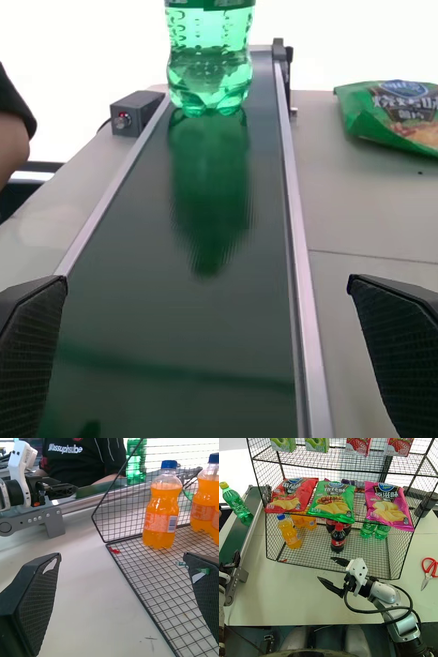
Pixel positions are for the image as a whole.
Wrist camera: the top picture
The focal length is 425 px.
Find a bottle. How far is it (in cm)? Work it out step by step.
Pixel: (208, 53)
Edges: (170, 53), (249, 53)
Span in the image = 249 - 170 = 79 px
Actual span ≈ 5.6 cm
Depth = focal length × actual span / span in the image = 425 × 5.6 / 79 = 30.1 cm
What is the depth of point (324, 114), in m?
0.476
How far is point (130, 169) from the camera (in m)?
0.233
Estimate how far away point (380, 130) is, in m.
0.360
